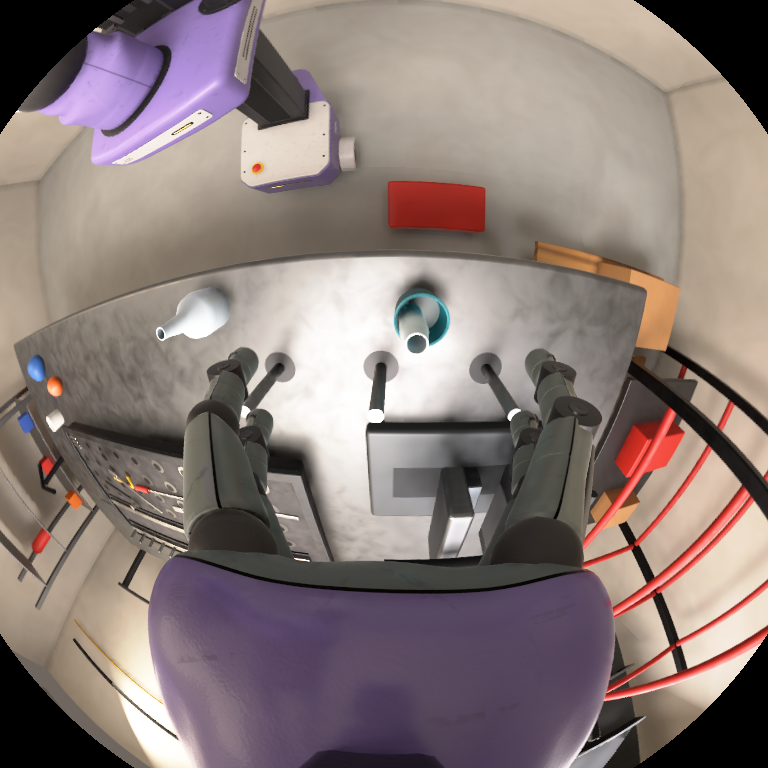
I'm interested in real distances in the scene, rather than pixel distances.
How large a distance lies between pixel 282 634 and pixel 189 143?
5.588 ft

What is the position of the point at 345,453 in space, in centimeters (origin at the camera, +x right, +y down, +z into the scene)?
(-8.0, 14.5, 56.1)

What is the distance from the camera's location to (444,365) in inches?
18.03

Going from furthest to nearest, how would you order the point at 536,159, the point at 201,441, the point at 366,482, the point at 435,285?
the point at 536,159
the point at 366,482
the point at 435,285
the point at 201,441

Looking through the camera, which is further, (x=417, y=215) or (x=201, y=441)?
(x=417, y=215)

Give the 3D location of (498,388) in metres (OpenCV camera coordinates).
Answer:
(0.165, 0.007, 0.376)

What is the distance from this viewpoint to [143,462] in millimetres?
557

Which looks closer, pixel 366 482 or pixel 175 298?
pixel 175 298

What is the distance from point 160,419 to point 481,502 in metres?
0.83

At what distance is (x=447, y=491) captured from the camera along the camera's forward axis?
384 millimetres

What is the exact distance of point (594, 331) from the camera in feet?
1.34

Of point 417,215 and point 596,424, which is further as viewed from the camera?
point 417,215

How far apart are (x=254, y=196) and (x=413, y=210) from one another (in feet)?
2.32

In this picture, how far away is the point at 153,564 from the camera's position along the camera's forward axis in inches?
63.56

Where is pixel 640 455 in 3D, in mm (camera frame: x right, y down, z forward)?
(1082, 302, 780)

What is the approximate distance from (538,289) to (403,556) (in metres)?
0.84

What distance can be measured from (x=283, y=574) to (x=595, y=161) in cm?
165.0

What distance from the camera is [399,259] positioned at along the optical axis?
0.38 m

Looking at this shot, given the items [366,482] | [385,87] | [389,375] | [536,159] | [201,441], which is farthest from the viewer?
[536,159]

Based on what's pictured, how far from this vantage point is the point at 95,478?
2.233 feet

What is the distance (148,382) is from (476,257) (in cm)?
74.9

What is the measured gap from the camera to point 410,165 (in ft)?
2.83

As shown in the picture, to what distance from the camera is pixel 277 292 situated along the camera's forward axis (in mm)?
406
